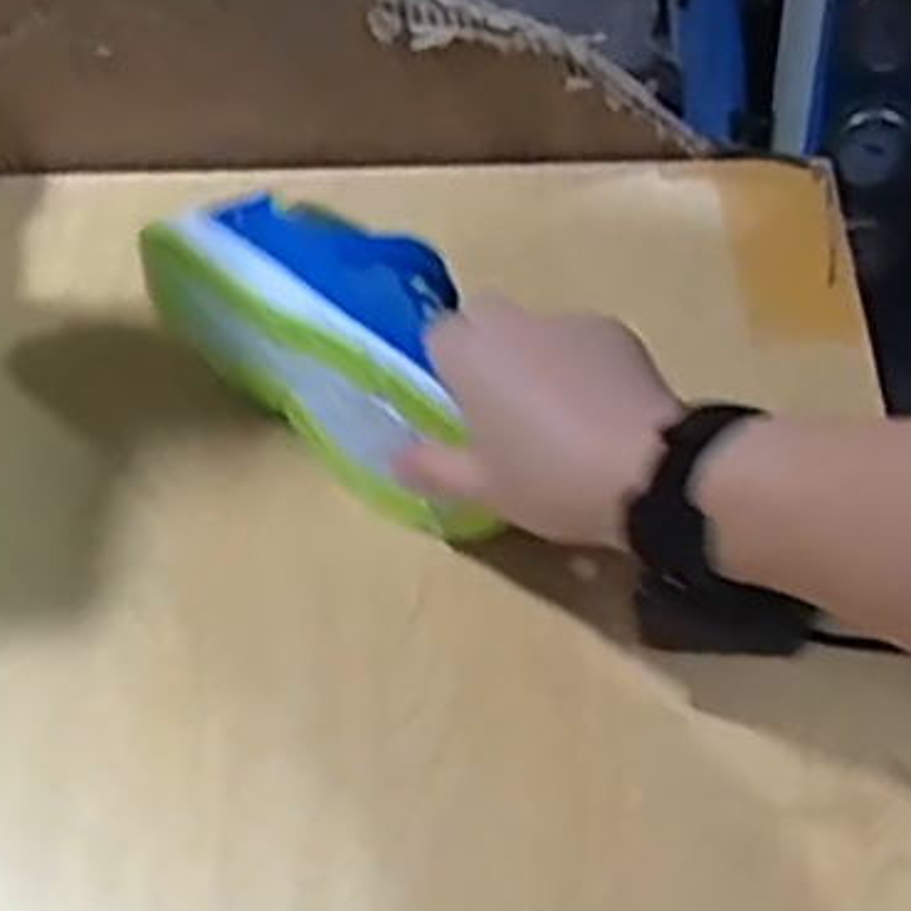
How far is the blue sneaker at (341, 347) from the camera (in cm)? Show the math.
Opposite edges: (150, 223), (501, 529)
True span across the line of sight ≈ 21.3 cm
Span in pixels = sqrt((501 - 150)^2 + (529 - 223)^2) = 466 px
Focal length ≈ 1430 px
Distance = focal length * true span / span in pixels = 1430 * 21.3 / 466 = 65.4 cm
